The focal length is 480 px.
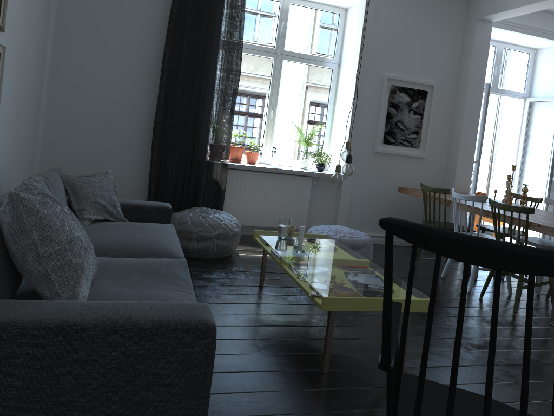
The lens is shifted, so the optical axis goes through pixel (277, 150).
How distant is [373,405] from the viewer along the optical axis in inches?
82.7

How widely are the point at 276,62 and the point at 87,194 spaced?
300 centimetres

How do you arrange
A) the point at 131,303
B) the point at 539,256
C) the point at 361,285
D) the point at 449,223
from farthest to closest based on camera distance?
the point at 361,285
the point at 449,223
the point at 131,303
the point at 539,256

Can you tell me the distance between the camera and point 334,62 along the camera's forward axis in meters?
5.79

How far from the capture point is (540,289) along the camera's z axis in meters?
4.24

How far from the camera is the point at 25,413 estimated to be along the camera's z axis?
1422 mm

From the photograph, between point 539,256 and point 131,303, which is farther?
point 131,303

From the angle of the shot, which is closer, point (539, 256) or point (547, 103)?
point (539, 256)

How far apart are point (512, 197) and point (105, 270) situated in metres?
3.88

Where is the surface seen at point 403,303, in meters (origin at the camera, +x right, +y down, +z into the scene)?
(0.63, 0.75, 2.36)

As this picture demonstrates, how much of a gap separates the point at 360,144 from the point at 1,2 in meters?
3.78

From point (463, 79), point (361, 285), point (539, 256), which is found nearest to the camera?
point (539, 256)

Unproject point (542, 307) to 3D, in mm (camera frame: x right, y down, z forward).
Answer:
(2173, 1275, 3893)

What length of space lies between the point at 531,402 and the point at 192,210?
2.89 m

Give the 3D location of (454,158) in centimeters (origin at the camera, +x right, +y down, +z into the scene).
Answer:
(211, 9, 565)

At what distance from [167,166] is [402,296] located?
14.1ft

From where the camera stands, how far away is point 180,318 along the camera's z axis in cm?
158

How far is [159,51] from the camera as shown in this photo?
15.6 feet

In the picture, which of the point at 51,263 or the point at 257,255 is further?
the point at 257,255

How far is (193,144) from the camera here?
4.78 metres

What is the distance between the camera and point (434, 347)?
9.23 ft

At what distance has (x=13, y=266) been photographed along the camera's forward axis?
180 centimetres

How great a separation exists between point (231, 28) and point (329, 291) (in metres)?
5.34
